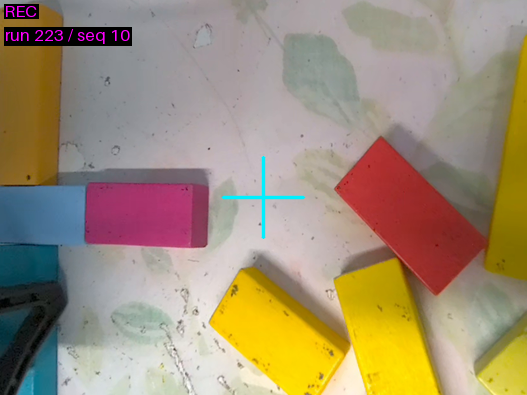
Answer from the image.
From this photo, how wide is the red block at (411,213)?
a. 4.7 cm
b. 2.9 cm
b
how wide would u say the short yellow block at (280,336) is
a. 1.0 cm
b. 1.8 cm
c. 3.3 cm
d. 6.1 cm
c
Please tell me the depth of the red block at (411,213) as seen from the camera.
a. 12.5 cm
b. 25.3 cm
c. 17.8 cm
c
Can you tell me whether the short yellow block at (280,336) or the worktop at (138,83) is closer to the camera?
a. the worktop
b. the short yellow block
b
